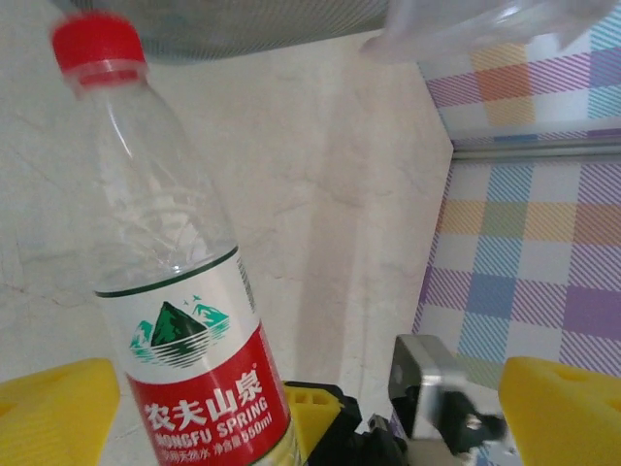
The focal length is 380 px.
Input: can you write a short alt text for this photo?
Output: a red-capped nongfu spring bottle seen from a gripper's camera, near a checked patterned surface.
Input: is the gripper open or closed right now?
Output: it looks open
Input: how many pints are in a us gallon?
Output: there are 8 pints in a us gallon.
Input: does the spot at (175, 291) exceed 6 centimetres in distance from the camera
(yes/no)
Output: Yes.
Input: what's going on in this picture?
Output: a clear plastic bottle with a red cap and a red and white label is in view on a pale surface, with yellow gripper fingers at the edges and a colourful checked pattern on the right.
